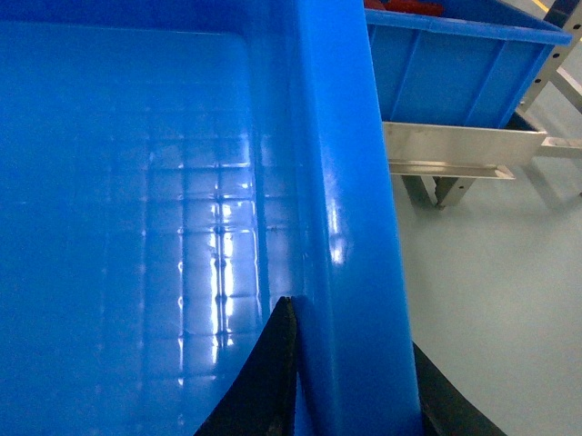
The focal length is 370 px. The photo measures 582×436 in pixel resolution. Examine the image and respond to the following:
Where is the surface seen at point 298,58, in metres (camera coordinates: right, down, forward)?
(0.000, -0.037, 0.081)

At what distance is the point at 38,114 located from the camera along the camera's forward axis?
0.23 m

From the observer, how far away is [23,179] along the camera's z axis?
0.22 meters

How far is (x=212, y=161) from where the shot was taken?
235 millimetres

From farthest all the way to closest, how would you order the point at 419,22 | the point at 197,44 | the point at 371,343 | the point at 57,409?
1. the point at 419,22
2. the point at 197,44
3. the point at 57,409
4. the point at 371,343

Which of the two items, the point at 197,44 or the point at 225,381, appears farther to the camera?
the point at 197,44

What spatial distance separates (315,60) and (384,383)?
6.5cm

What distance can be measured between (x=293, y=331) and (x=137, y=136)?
0.665 feet

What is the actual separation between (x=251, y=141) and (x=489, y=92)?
0.50 meters

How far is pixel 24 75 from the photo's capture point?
0.23 m

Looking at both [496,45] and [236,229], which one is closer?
[236,229]

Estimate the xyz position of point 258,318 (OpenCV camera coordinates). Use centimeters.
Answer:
(-2.2, 5.3, 20.3)

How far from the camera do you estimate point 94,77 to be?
239mm

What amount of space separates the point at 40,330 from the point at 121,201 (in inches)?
3.22

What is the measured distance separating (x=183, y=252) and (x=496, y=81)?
566 mm

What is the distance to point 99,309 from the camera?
0.653ft

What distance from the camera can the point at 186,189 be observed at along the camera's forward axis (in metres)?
0.23

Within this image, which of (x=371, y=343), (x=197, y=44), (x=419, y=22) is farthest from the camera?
(x=419, y=22)

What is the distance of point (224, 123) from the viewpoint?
0.24m

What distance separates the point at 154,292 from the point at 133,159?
0.09 meters

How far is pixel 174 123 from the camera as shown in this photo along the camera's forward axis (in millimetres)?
238

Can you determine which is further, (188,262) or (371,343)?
(188,262)

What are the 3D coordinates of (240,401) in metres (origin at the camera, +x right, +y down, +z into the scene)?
(-0.010, 0.031, 0.062)
